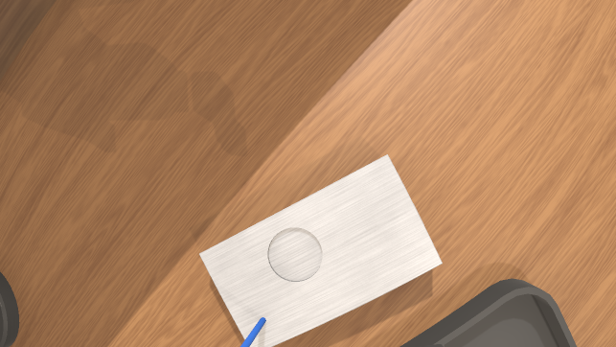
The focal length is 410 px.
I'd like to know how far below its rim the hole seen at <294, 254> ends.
Approximately 0.3 centimeters
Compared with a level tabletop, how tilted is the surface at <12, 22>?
Approximately 90 deg
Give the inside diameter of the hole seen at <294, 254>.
Approximately 3.5 centimeters
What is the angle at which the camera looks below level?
Approximately 84 deg
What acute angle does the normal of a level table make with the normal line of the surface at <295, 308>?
Approximately 0 deg
